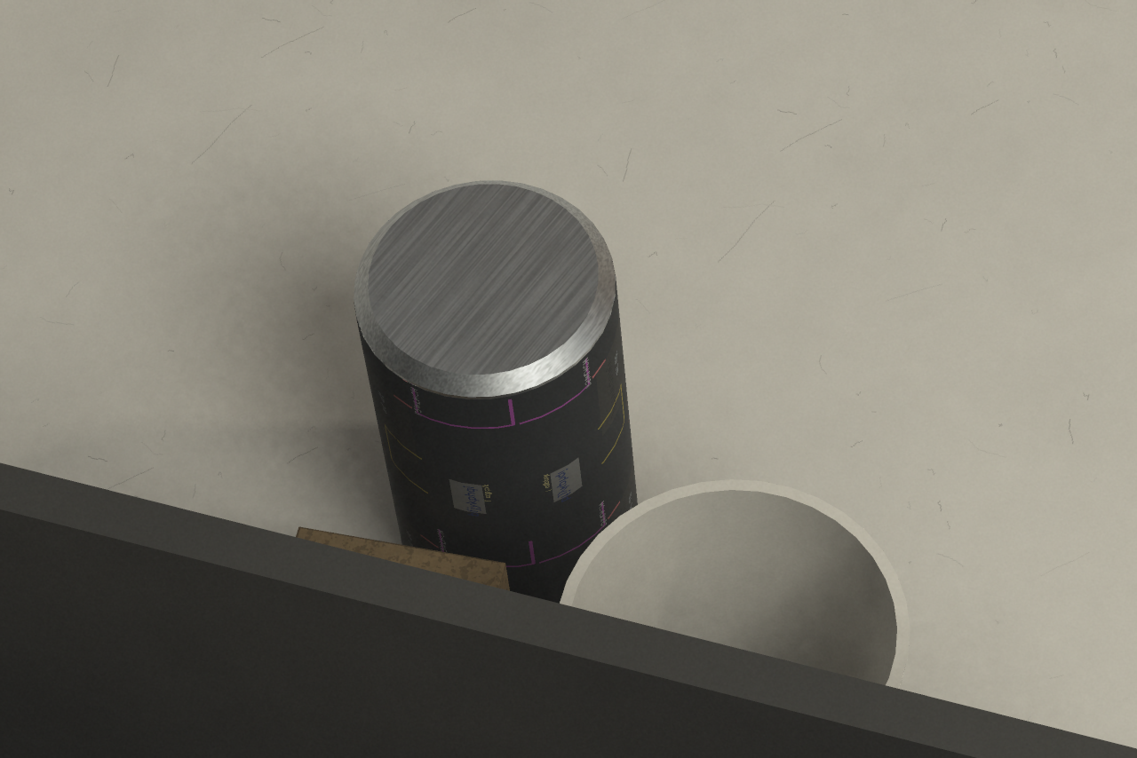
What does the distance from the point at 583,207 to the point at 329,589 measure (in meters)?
0.337

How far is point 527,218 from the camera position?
37.15 inches

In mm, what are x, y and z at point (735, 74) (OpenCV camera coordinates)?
(50, -91, 1117)

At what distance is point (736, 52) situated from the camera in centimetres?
112.2

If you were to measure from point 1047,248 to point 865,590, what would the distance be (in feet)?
0.669

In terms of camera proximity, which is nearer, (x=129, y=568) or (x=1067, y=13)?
(x=129, y=568)

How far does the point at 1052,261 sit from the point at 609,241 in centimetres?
12.8

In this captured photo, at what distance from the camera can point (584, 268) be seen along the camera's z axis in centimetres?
93.4

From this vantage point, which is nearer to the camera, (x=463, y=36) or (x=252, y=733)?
(x=252, y=733)

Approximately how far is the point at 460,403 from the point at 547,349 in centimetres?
2.5

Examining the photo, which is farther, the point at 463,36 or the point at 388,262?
the point at 463,36

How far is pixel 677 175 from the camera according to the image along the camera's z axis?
43.25 inches

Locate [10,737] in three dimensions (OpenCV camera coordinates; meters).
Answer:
(-0.133, 0.086, 0.893)

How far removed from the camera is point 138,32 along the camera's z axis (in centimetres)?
114.1

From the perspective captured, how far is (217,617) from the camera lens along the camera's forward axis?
801 millimetres

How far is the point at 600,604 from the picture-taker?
910 mm

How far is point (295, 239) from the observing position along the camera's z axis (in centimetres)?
109.5
